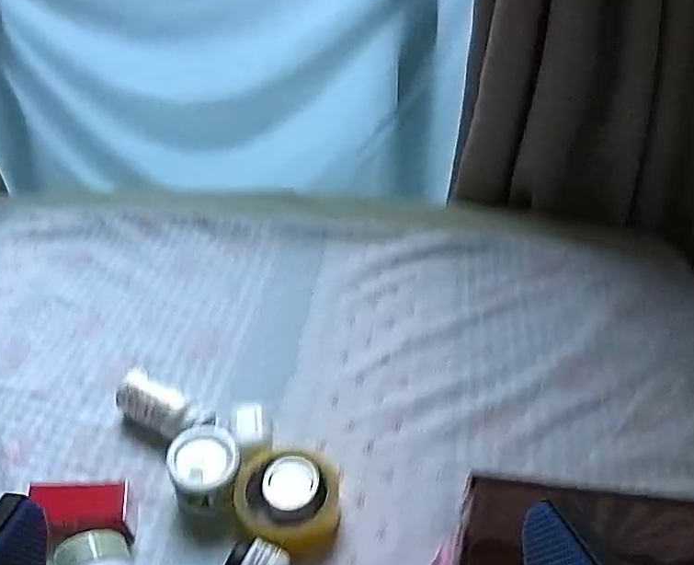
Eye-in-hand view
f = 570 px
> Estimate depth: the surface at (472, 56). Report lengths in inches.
It's roughly 32.2 inches from the lens.
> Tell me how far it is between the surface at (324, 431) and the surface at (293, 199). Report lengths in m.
It comes to 0.453 meters.
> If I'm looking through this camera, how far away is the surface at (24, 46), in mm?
Looks like 1032 millimeters.
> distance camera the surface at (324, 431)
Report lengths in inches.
The depth is 22.3 inches.
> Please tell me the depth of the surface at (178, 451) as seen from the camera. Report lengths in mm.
Roughly 492 millimeters from the viewpoint.
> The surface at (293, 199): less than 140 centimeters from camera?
yep
